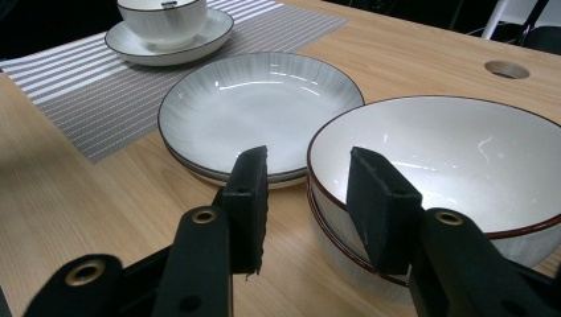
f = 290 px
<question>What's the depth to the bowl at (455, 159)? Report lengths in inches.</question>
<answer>6.5 inches</answer>
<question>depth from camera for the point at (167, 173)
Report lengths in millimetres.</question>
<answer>251 millimetres</answer>
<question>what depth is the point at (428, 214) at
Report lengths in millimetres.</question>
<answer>70 millimetres</answer>
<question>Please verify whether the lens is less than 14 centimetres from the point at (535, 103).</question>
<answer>Nope</answer>
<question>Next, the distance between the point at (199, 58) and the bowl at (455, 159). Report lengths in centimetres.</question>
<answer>35.0 centimetres</answer>
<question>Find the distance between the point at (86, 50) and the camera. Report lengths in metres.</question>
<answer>0.436 metres</answer>
